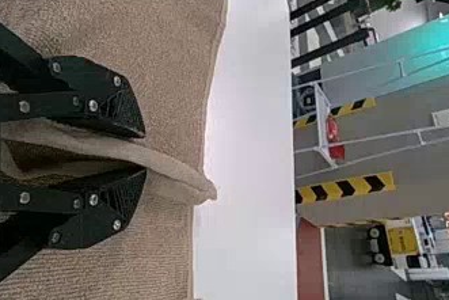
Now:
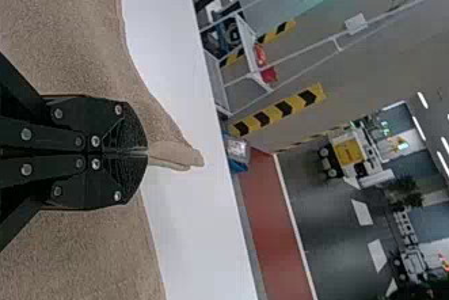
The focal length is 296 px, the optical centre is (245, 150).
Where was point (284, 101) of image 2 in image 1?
[347, 180]
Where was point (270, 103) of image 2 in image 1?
[331, 179]
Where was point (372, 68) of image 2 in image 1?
out of view
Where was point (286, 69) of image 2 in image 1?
[357, 150]
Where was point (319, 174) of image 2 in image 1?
[364, 255]
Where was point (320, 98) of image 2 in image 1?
[388, 188]
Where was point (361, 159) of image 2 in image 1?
[416, 252]
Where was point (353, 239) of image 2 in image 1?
out of view
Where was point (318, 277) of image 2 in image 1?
out of view
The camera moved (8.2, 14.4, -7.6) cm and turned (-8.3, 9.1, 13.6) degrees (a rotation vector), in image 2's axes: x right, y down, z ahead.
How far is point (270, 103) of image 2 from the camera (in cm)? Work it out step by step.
Match in image 1: (331, 179)
Lens distortion: small
With the camera's turn undone = (331, 179) rotated by (8.3, -9.1, -13.6) degrees = (281, 121)
Parallax in y = 121 − 103 = 18 px
Pixels from centre = 121 − 150 = -29 px
Depth = (focal length × move down − pixels from centre × move ahead) / parallax = (296 × 14.4 − (-29) × (-7.6)) / 18 = (4262.4 − 220.4) / 18 = 4042 / 18 = 224.6 cm
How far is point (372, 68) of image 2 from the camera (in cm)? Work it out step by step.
Match in image 1: out of view, so can't triangulate
Estimated depth ≈ 190.3 cm
